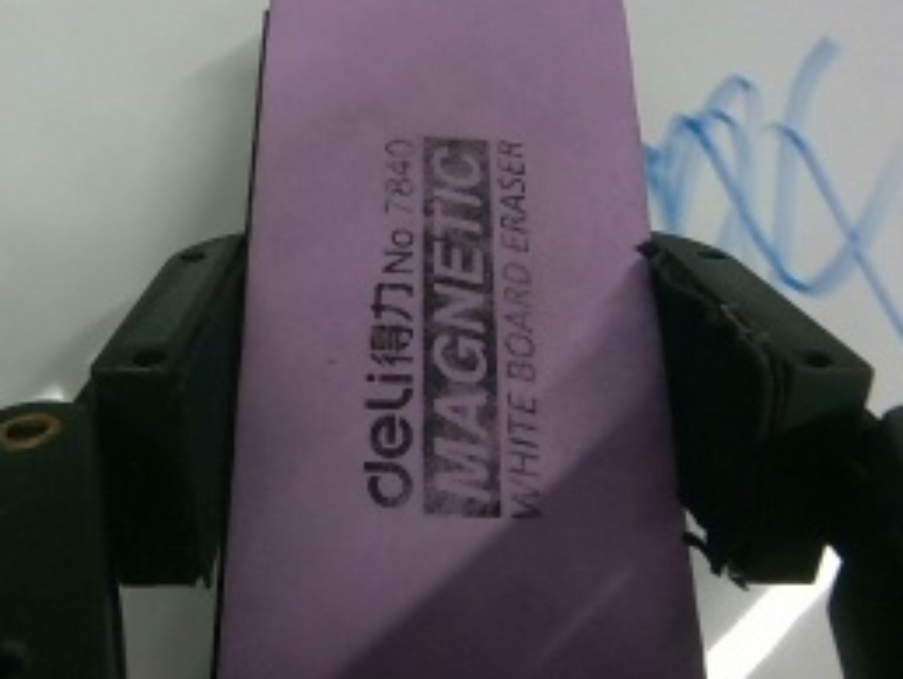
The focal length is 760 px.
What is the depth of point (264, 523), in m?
0.076
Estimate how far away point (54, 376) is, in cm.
11.6
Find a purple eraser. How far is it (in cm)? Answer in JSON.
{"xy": [456, 551], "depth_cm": 7.6}
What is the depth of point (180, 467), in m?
0.068
